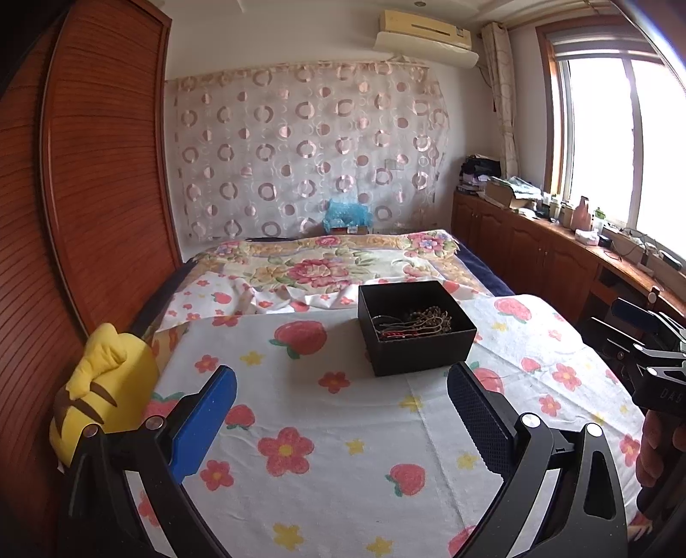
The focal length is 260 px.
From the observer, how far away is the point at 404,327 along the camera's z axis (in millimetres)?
354

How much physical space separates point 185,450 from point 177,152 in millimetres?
2357

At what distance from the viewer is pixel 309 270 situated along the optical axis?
119.6 cm

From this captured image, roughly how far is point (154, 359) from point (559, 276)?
1784 mm

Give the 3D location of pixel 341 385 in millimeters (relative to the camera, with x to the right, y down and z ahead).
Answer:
(-2, 109, 296)

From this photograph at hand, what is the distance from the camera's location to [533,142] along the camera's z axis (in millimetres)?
1412

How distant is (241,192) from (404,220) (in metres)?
1.39

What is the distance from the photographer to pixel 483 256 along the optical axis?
1828mm

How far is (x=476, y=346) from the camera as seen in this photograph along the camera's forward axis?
13.44 inches

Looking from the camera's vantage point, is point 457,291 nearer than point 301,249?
Yes

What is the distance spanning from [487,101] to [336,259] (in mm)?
2130

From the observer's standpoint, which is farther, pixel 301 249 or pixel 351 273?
pixel 301 249

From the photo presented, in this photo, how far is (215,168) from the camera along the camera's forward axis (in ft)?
5.79

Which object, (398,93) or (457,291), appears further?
(398,93)

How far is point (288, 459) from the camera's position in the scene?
0.695 feet

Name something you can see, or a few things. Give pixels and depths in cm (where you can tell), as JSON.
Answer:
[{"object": "wooden wardrobe", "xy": [86, 172]}, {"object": "flower-and-strawberry cloth", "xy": [326, 434], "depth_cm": 23.9}, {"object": "floral blanket", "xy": [326, 266], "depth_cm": 122.6}, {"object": "yellow plush toy", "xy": [107, 386]}, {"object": "black open box", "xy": [422, 346], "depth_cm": 28.7}]

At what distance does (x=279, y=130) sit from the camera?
170.9 cm

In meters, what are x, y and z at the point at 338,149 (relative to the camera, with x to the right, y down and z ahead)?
(-0.037, -1.119, 1.863)
